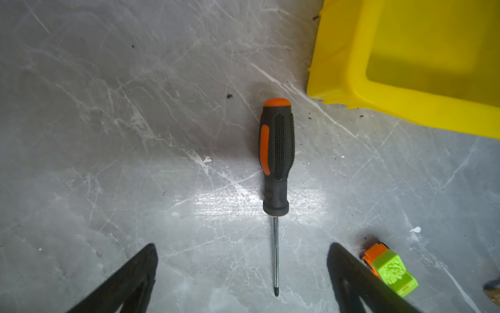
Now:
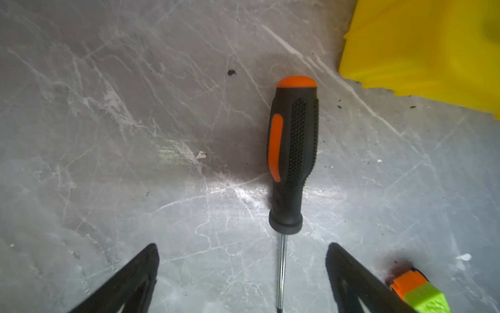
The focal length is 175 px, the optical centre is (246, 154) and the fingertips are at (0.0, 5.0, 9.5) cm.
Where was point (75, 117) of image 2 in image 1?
[106, 134]
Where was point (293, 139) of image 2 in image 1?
[277, 142]
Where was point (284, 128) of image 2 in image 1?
[270, 135]
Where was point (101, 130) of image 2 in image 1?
[127, 143]
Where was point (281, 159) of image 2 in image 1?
[269, 157]
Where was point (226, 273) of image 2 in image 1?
[229, 259]
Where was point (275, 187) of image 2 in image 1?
[266, 181]
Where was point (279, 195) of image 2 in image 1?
[270, 185]
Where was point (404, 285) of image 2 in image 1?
[371, 254]
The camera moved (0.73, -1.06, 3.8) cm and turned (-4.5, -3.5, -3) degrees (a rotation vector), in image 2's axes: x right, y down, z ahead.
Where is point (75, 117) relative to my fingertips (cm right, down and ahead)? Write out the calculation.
In image 1: (106, 134)
Lens distortion: small
Corrected for the turn = (106, 134) rotated by (4.5, 3.5, 3) degrees = (123, 114)
Shift in x = 123 - 75 = 48 px
Pixels from centre = 123 - 246 = -123 px
Depth = (focal length * move right - pixels from centre * move ahead) / shift = (175 * 0.73 - (-123) * 3.8) / 48 = (127.75 - (-467.4)) / 48 = 595.15 / 48 = 12.4 cm
Right of the camera: about -12.1 cm
Down from the camera: about -2.4 cm
From the fingertips = (right, down, depth) - fingertips = (-12.1, -2.4, 12.4) - (0.0, 5.0, 9.5) = (-12.1, -7.4, 2.9) cm
Would the fingertips close on that exact spot? no
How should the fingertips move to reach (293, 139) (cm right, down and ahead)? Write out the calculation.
In image 1: (277, 142)
Lens distortion: small
Corrected for the turn = (277, 142) rotated by (4.5, 3.5, 3) degrees = (289, 130)
Shift in y = 130 - 139 = -9 px, too small to triangulate
Depth by eye: about 10.1 cm
Right of the camera = (x - centre x) * depth / focal length = (293 - 246) * 10.1 / 175 = 2.7 cm
Down from the camera = (y - centre y) * depth / focal length = (139 - 154) * 10.1 / 175 = -0.9 cm
From the fingertips = (right, down, depth) - fingertips = (2.7, -0.9, 10.1) - (0.0, 5.0, 9.5) = (2.7, -5.9, 0.6) cm
Would the fingertips close on that exact spot? no
